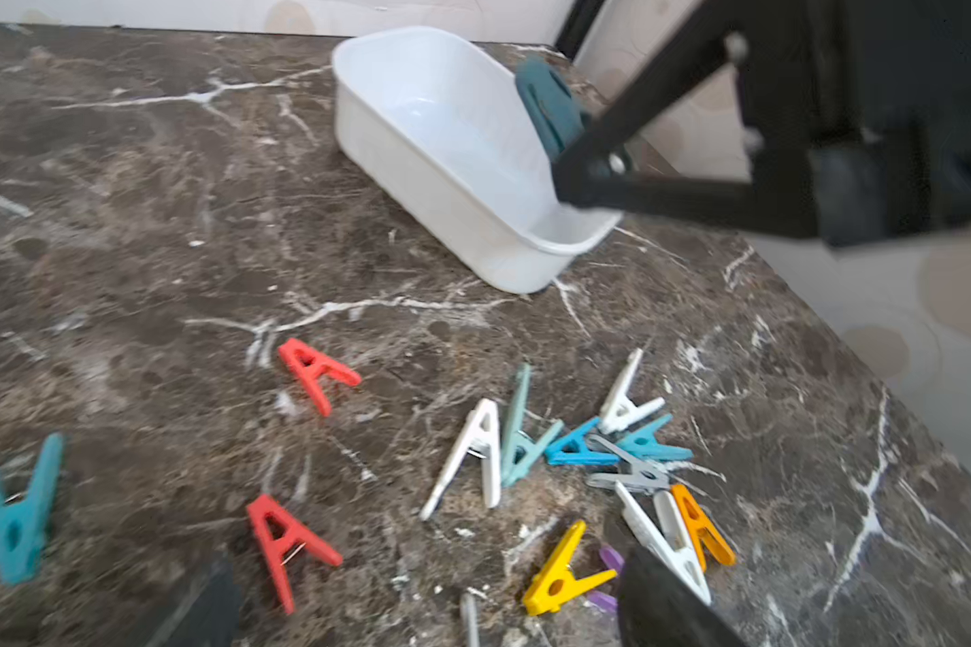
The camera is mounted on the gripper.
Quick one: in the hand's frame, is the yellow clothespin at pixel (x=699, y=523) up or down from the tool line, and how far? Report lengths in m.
0.15 m down

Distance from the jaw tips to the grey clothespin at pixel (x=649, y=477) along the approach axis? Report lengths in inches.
about 6 in

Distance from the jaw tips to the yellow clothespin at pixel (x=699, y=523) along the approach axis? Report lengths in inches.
about 5 in

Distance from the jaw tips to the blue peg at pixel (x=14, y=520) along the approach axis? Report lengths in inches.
about 3 in

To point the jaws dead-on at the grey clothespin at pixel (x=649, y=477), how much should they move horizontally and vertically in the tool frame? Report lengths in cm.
15 cm to the right, then 13 cm down

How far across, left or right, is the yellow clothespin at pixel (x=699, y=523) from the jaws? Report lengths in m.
0.17 m to the right

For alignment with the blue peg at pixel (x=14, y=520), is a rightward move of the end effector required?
no

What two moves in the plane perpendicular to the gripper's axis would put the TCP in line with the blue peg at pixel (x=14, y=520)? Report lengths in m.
0.17 m to the left, then 0.07 m down

